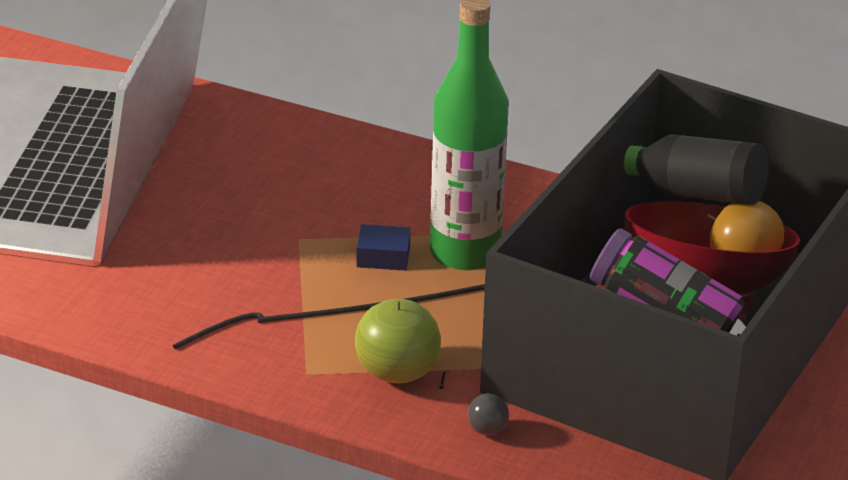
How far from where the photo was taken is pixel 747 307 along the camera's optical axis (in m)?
2.320

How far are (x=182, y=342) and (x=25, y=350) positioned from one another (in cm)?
16.0

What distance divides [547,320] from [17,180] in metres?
0.672

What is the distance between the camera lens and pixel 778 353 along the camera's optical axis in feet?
7.213

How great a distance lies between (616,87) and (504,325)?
1869mm

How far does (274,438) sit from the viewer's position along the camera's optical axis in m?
2.247

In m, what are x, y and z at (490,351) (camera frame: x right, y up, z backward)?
(0.064, -0.107, -2.234)

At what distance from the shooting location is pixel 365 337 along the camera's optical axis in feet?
7.359

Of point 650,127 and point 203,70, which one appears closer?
point 650,127

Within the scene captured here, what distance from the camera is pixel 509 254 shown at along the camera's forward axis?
2.206 meters

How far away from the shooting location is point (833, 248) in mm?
2263

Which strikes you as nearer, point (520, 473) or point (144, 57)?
point (520, 473)

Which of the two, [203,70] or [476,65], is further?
[203,70]

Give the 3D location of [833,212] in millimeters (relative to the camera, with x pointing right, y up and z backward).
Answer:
(394, 26, -2235)

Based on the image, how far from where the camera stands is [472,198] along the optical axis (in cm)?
237.6

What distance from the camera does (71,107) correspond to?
264.2 cm

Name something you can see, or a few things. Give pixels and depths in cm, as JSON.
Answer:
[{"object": "jar", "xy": [664, 282], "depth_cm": 213.2}]

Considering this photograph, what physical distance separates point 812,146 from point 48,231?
0.803 meters
